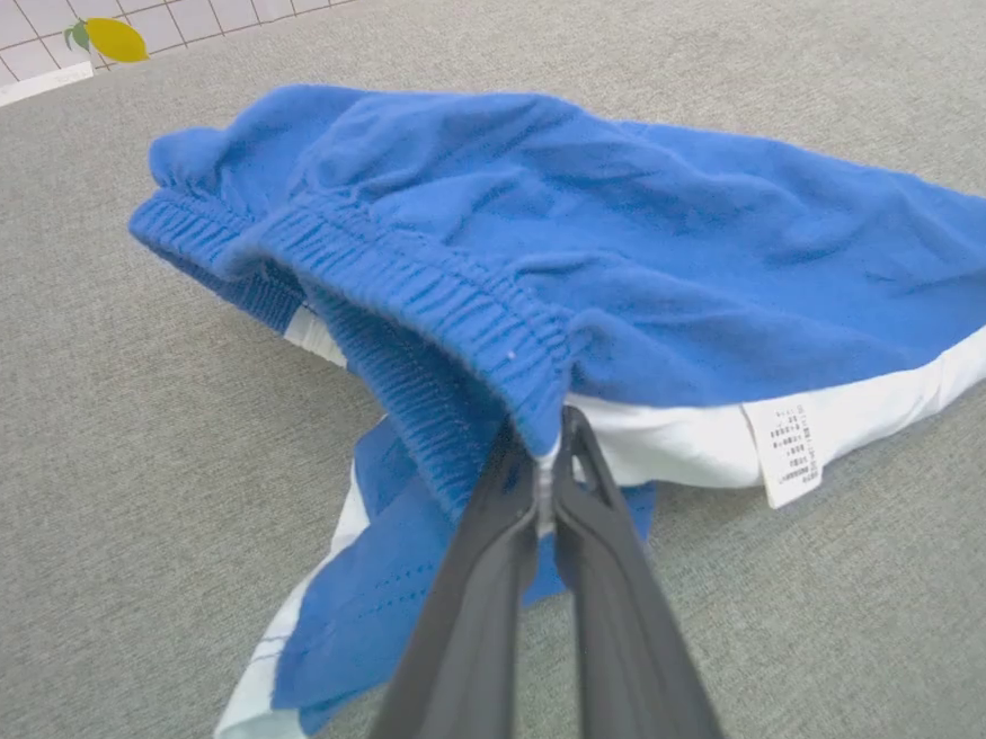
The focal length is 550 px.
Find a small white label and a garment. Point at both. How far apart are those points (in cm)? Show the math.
Small white label: at (778, 418), depth ≈ 14.5 cm
Garment: at (868, 279), depth ≈ 20.4 cm
Gap in the image plane ≈ 7.8 cm
Depth gap = 20.4 − 14.5 = 5.9 cm
Distance = √(gap in the image plane² + depth gap²) = √(7.8² + 5.9²) = 9.8 cm
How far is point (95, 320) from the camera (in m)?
0.198
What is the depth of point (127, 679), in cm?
14.7
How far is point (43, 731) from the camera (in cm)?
14.0
